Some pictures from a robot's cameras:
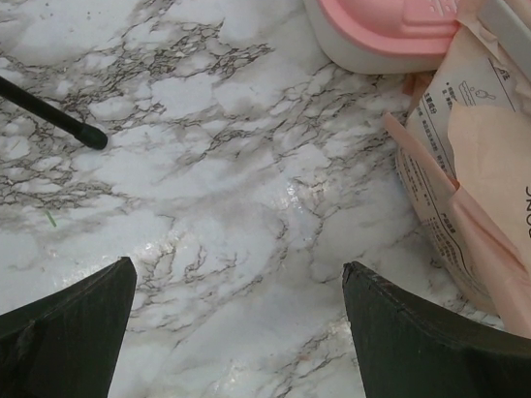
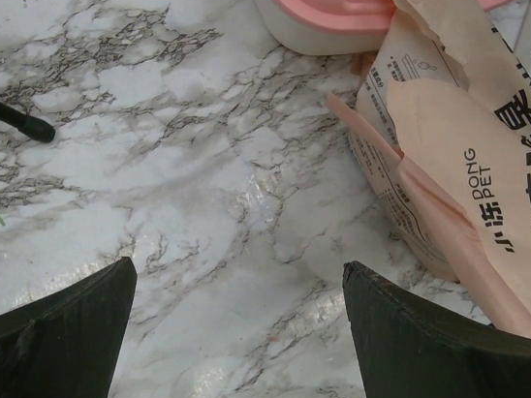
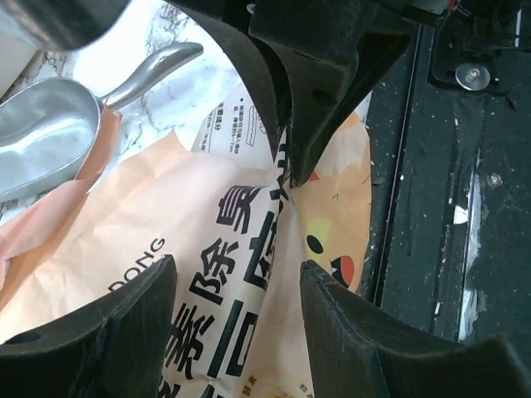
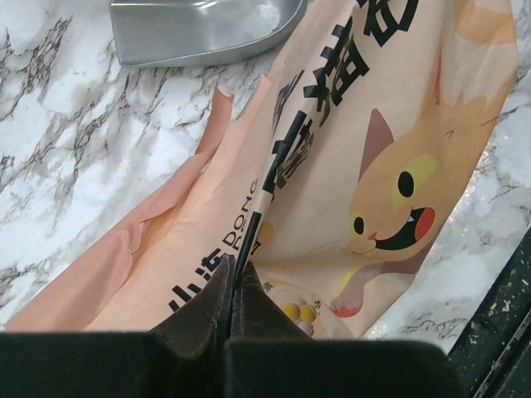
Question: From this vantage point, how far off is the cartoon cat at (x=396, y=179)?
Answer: 5.8 inches

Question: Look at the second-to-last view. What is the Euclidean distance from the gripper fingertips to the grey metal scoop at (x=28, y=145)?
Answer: 10.6 inches

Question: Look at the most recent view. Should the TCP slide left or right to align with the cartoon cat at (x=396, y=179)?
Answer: right

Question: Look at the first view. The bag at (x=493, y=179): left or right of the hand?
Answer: right

